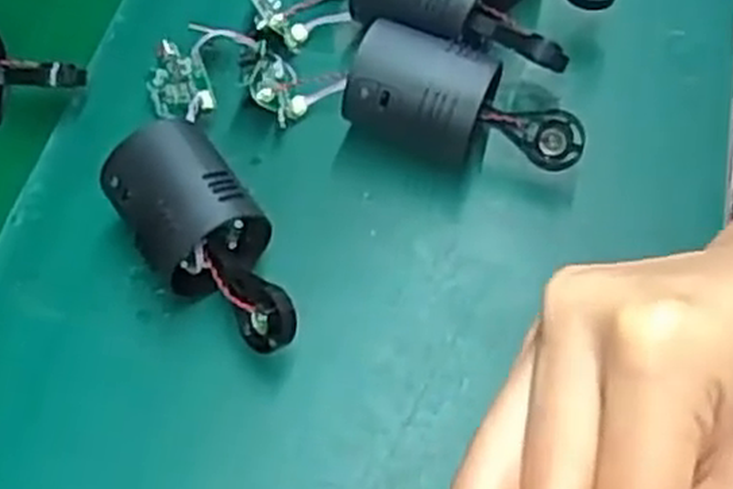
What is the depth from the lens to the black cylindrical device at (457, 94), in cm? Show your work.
Edges: (350, 70), (583, 149)
Actual span across the view ≈ 12.1 cm
Span in the image = √((583 − 350)² + (149 − 70)²) = 246 px
Focal length ≈ 940 px
Distance from the camera = focal length × actual span / span in the image = 940 × 12.1 / 246 = 46.2 cm
